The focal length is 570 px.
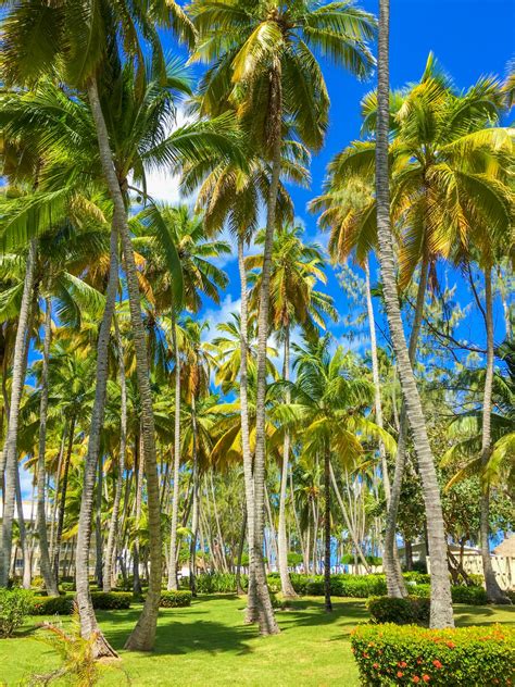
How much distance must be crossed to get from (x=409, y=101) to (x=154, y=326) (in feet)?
58.8

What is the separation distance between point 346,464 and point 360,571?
102 ft

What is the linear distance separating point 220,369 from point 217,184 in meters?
18.2

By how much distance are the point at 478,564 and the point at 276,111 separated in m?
25.9

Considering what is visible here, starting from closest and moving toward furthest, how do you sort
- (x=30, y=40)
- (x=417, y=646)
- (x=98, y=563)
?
1. (x=417, y=646)
2. (x=30, y=40)
3. (x=98, y=563)

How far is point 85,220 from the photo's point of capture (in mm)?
17609

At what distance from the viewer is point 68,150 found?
12.8 m

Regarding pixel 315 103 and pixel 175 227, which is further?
pixel 175 227

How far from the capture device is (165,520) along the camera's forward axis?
115 ft

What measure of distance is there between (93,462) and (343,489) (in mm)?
37799

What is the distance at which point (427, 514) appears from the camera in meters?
8.78

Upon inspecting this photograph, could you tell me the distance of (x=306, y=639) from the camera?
1332 cm

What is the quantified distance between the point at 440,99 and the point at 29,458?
151ft

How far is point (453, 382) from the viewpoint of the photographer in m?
23.6

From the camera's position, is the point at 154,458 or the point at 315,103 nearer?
the point at 154,458

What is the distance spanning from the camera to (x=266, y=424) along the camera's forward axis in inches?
1033

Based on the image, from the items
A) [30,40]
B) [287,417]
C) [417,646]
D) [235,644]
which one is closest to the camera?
[417,646]

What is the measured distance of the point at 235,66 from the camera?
13766mm

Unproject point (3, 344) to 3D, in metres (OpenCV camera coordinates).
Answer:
(-10.07, 0.02, 22.78)

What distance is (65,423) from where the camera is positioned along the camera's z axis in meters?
30.7

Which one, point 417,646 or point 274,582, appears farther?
point 274,582

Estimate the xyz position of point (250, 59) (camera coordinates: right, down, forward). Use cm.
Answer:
(-16, -650, 1312)

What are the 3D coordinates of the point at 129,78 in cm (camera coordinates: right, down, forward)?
(-282, -584, 1268)
